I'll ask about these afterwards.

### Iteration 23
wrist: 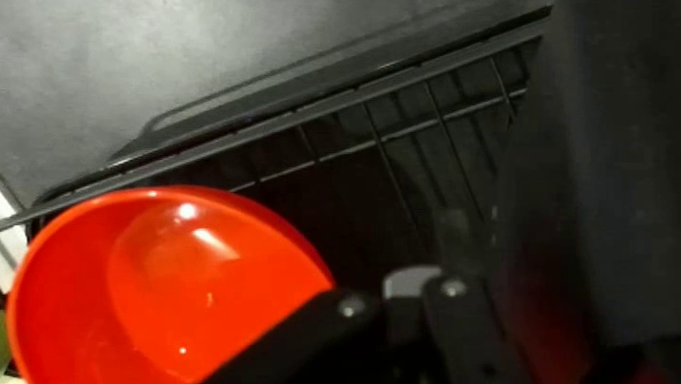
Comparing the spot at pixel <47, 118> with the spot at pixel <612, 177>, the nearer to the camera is the spot at pixel <612, 177>.
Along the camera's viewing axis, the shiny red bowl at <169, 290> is 32.3 cm out.

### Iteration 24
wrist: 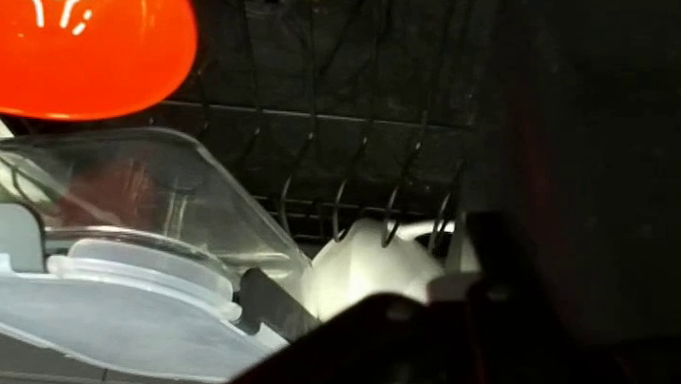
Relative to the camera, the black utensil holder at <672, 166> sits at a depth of 12.0 cm.
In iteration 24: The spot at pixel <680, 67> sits 13.3 cm from the camera.
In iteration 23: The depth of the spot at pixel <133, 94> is 34.3 cm.
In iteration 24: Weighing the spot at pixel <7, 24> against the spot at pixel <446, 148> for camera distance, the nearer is the spot at pixel <7, 24>.
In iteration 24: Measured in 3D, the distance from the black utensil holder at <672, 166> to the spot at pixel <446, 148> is 25.1 cm.
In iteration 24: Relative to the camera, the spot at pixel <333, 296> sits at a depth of 41.7 cm.
